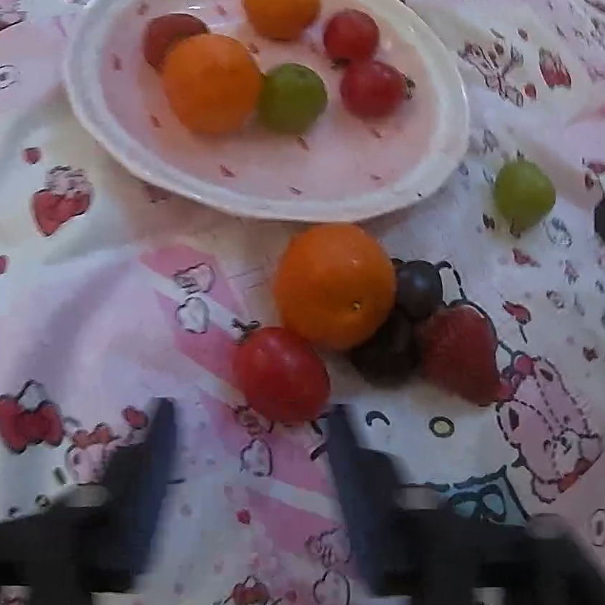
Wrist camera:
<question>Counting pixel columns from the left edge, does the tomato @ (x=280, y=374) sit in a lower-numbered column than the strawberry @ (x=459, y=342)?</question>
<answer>yes</answer>
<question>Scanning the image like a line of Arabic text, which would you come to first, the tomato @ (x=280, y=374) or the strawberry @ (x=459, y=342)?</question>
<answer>the strawberry</answer>
